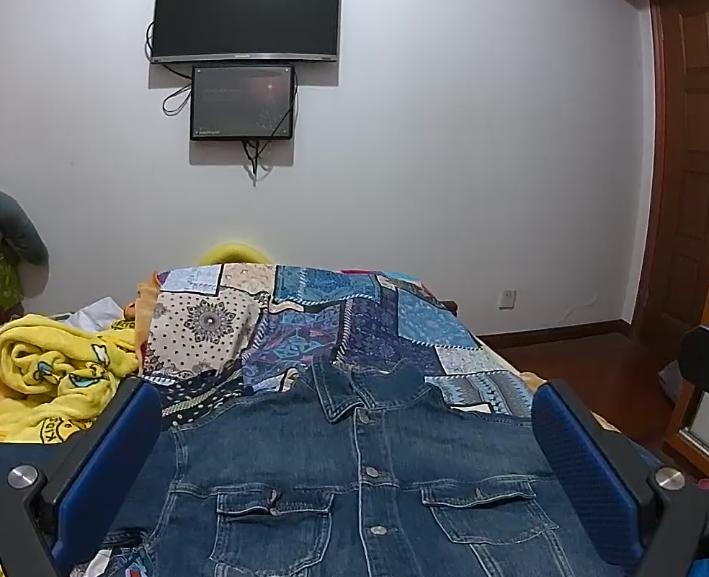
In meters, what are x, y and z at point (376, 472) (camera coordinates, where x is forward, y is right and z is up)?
(0.480, 0.026, -0.212)

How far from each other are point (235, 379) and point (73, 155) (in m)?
1.357

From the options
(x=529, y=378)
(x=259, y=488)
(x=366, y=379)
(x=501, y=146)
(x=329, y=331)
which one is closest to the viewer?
(x=259, y=488)

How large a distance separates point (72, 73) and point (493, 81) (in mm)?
1769

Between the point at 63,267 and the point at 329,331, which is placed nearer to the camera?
the point at 329,331

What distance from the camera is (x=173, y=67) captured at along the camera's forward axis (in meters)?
1.433

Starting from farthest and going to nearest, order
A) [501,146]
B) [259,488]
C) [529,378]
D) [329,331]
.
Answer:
[501,146], [329,331], [529,378], [259,488]

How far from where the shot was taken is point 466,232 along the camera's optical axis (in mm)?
1889

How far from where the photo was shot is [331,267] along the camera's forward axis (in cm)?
181.5

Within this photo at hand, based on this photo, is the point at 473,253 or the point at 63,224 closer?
the point at 63,224

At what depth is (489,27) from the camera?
1.615 metres

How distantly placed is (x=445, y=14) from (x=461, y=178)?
719mm

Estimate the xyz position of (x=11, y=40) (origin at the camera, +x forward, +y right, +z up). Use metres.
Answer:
(1.208, -1.441, 1.008)

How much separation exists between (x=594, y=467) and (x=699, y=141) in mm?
2243

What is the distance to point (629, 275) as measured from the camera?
216.2cm

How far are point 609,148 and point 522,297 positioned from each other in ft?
2.943

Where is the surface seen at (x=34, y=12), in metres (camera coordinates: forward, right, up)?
(1.200, -1.333, 1.119)

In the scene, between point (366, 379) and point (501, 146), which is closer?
point (366, 379)

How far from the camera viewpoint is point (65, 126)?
1.394 metres

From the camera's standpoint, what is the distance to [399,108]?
166.1 centimetres

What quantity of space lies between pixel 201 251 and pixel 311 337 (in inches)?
39.97

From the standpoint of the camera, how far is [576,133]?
184.6cm

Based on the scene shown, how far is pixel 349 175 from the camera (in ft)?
5.604
